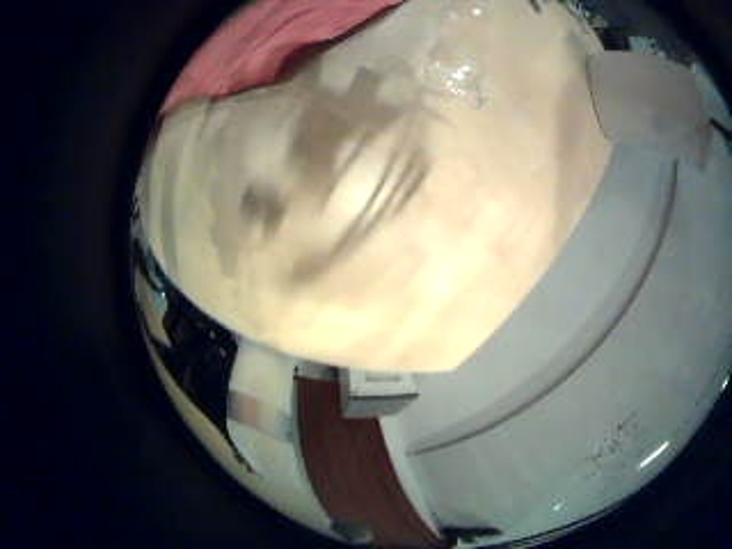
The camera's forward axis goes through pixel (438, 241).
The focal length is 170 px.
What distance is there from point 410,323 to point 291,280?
14.3 centimetres

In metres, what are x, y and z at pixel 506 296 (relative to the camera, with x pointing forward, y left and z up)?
(0.252, -0.106, -0.086)

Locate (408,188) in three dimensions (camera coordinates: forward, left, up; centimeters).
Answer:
(13.1, 2.4, 4.2)

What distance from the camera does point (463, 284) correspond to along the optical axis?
0.664 ft

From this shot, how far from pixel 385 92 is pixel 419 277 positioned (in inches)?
6.48

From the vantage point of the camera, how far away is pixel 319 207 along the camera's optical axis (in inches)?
4.39

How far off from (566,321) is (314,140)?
798 mm

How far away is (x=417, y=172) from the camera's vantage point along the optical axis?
0.421ft

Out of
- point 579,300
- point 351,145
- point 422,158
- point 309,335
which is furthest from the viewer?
point 579,300

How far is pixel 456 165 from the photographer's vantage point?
13.6 centimetres

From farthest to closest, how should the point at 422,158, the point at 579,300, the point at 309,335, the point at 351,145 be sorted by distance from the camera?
1. the point at 579,300
2. the point at 309,335
3. the point at 422,158
4. the point at 351,145

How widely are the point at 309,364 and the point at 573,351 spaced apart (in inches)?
73.43

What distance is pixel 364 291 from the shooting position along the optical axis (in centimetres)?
15.8

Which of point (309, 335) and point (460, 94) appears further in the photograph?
point (309, 335)

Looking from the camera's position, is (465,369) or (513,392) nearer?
(513,392)

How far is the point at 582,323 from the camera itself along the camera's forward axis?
468mm

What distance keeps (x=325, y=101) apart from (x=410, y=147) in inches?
2.80

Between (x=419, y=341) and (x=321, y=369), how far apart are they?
1.674m

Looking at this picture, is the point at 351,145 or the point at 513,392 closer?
the point at 351,145

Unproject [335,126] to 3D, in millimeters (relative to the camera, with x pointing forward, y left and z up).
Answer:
(92, 71, 79)

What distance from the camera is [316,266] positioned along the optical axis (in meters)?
0.129

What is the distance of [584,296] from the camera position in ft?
1.631

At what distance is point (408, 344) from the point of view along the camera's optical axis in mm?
220
